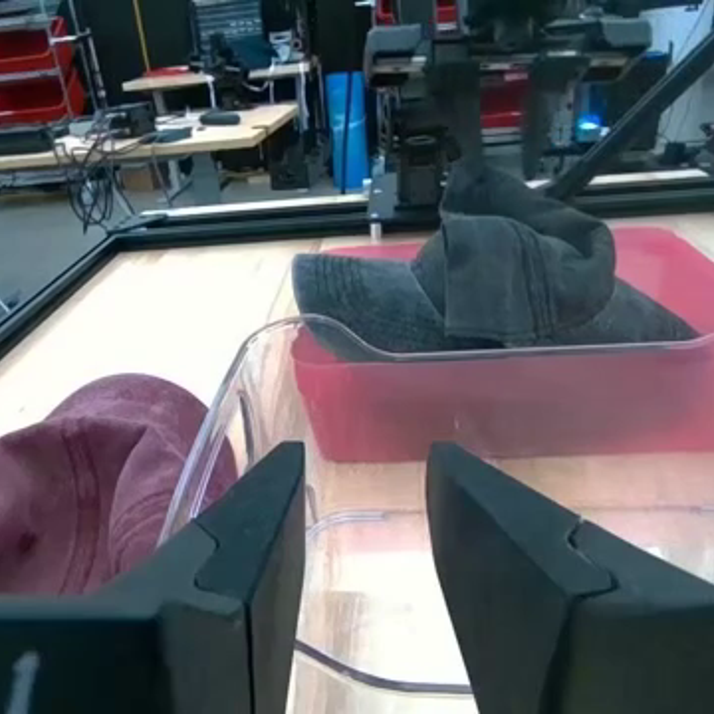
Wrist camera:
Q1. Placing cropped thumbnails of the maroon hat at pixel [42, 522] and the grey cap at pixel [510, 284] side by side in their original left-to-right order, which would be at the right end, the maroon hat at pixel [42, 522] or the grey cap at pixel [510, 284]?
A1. the grey cap

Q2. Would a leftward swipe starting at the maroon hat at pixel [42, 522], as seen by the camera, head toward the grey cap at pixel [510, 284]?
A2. no

